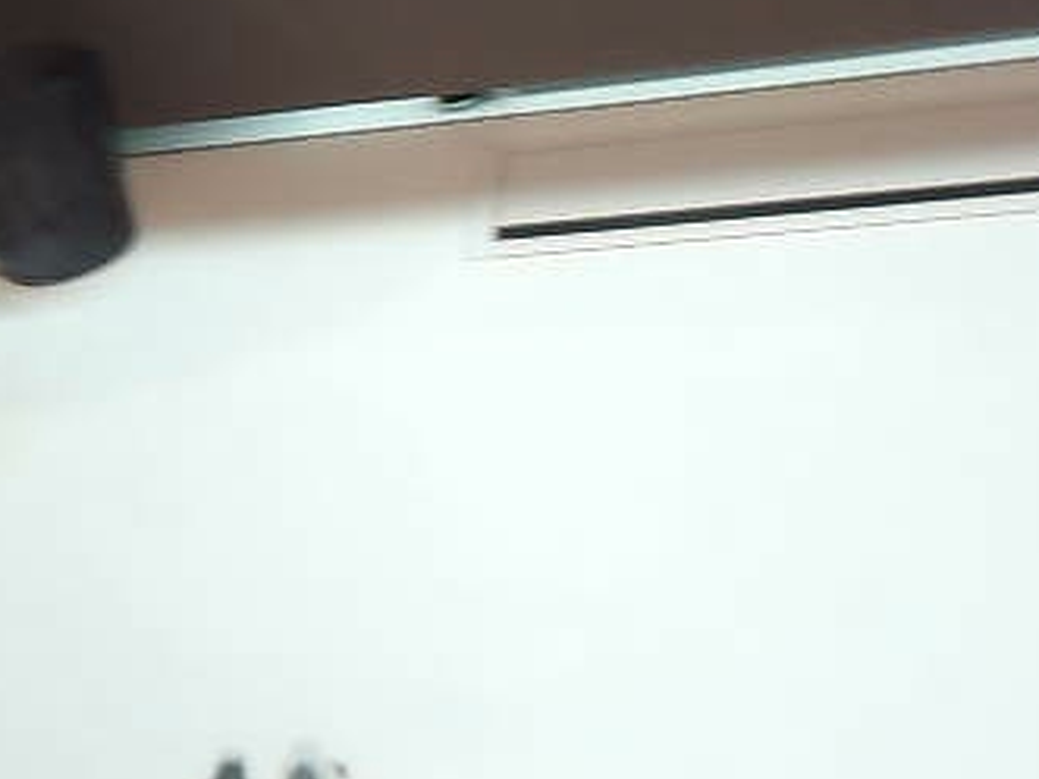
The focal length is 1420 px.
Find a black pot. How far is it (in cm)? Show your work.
Location: (39, 158)
Edge pixels: (7, 54), (81, 277)
Span in the image = sqrt((81 - 7)**2 + (277 - 54)**2) = 235 px
Actual span ~ 11.7 cm
Distance = focal length * actual span / span in the image = 1420 * 11.7 / 235 = 70.7 cm
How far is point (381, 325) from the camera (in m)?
0.617
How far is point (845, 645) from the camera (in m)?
0.419
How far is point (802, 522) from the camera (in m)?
0.469
